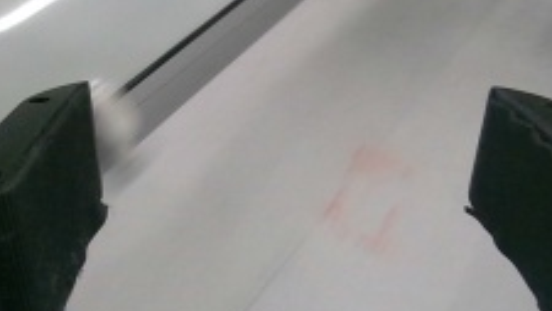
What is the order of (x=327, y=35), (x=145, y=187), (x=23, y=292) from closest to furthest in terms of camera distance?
(x=23, y=292) < (x=145, y=187) < (x=327, y=35)

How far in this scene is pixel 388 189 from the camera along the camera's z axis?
0.753 feet

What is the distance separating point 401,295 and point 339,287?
0.024 metres

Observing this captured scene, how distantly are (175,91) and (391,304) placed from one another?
129 mm

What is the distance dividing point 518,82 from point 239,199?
168 millimetres

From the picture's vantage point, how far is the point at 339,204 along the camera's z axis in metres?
0.221

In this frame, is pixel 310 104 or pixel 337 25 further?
pixel 337 25

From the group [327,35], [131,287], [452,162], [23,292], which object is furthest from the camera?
[327,35]

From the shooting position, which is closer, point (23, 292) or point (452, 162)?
point (23, 292)

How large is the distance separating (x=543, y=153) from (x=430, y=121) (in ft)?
0.552

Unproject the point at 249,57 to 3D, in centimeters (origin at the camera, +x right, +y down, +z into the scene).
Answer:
(-1.3, -4.7, 25.9)

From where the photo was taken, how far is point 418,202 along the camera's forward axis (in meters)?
0.228

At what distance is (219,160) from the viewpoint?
22.3 cm

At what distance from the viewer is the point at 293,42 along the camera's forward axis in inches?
10.60

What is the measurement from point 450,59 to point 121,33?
0.563ft

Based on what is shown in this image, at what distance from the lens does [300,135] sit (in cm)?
23.7

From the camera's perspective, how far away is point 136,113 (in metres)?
0.228

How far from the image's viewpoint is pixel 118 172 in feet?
0.693

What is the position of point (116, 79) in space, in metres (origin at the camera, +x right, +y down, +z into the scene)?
(-0.060, -0.028, 0.197)

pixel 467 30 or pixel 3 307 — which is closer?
pixel 3 307

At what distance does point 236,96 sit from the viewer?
24.3 centimetres

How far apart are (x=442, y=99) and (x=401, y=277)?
0.102 metres

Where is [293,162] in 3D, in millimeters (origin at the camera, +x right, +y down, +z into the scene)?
(7, 3, 229)
